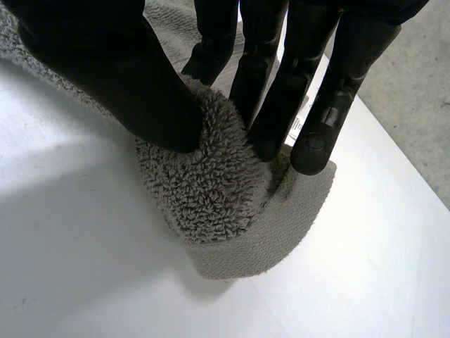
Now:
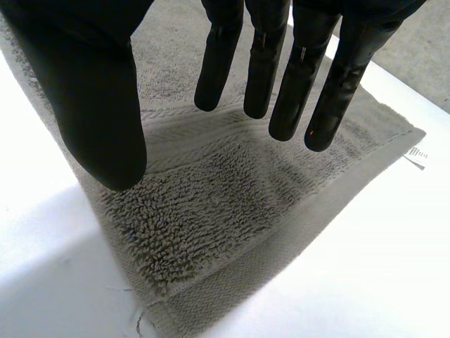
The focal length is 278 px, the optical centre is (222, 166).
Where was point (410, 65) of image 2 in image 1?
[371, 82]
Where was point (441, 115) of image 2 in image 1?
[386, 142]
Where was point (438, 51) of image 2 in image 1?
[399, 75]
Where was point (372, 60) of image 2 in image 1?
hidden
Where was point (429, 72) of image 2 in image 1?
[386, 95]
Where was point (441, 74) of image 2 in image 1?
[397, 99]
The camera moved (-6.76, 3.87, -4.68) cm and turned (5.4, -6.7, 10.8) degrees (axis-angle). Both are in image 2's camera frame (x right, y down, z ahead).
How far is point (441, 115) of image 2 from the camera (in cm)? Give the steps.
Match in image 1: (386, 142)
Lens distortion: small
With the camera's turn undone = (386, 142) rotated by (-5.4, 6.7, -10.8) degrees = (426, 132)
Shift in y = 132 - 115 = 17 px
Pixels from centre = 132 - 166 = -34 px
Depth = (focal length · move down - pixels from centre · move ahead) / shift = (278 · 3.87 - (-34) · (-4.68)) / 17 = (1075.86 - 159.12) / 17 = 916.74 / 17 = 53.9 cm
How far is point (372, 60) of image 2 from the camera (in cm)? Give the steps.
Match in image 1: hidden, so can't triangulate
Depth by eye ≈ 63.5 cm
